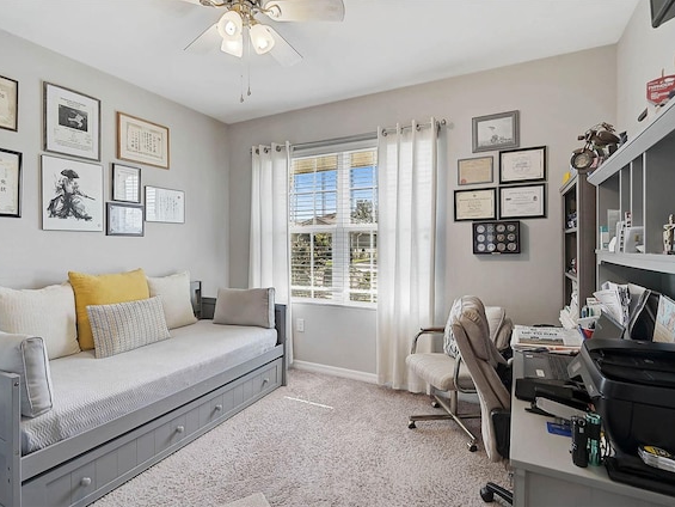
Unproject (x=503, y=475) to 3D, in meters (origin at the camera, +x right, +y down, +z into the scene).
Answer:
(0.91, 1.21, 2.03)

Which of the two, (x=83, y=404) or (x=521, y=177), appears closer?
(x=83, y=404)

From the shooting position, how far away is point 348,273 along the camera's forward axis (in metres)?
3.53

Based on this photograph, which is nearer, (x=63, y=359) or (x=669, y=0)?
(x=669, y=0)

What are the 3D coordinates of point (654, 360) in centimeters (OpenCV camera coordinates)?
(87, 29, 103)

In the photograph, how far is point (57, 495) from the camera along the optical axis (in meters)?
1.65

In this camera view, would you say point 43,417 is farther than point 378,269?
No

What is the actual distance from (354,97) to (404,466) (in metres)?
2.97

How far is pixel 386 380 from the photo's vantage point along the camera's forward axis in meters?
3.26

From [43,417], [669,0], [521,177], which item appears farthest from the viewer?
[521,177]

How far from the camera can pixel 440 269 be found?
3.09 metres

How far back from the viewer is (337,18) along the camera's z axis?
1880 millimetres

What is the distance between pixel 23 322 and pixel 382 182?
107 inches

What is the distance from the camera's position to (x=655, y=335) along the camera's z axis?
1.35m

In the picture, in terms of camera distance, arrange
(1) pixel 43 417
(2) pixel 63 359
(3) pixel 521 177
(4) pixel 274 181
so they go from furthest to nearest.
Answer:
(4) pixel 274 181 > (3) pixel 521 177 > (2) pixel 63 359 > (1) pixel 43 417

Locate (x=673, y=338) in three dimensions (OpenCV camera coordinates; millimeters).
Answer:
(1076, 274, 1200)

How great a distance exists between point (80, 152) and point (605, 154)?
11.2 feet

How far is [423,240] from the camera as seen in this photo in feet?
10.2

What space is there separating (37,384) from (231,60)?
7.82 ft

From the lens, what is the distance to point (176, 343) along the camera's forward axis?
2648 millimetres

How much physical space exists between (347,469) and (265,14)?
2618mm

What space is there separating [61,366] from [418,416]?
7.52 ft

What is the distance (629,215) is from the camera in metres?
1.46
